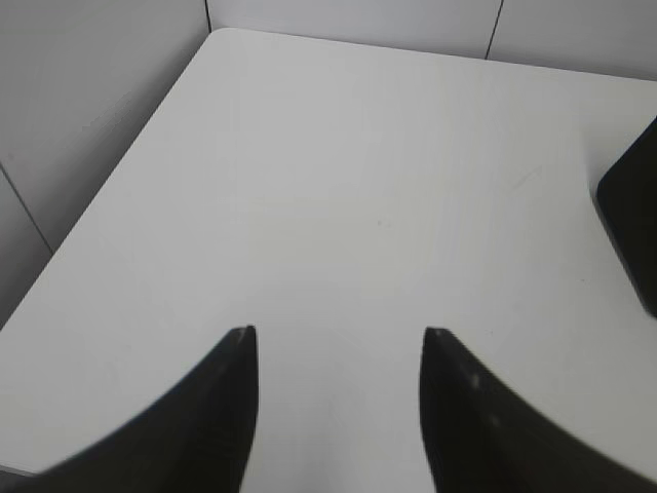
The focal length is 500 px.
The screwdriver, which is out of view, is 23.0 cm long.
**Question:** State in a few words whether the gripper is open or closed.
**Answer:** The gripper is open.

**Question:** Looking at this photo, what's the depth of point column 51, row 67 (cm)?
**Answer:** 42.6 cm

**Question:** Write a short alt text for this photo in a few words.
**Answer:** Gripper fingers above a bare white surface

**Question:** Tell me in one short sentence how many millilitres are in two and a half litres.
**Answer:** There are 2500 millilitres in two and a half litres.

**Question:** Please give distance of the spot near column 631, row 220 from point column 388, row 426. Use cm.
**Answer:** 26.8 cm

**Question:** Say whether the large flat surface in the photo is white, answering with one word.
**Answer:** Yes

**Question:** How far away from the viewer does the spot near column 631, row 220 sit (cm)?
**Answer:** 42.0 cm

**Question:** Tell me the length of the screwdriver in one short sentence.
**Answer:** The screwdriver is 23.0 cm long.

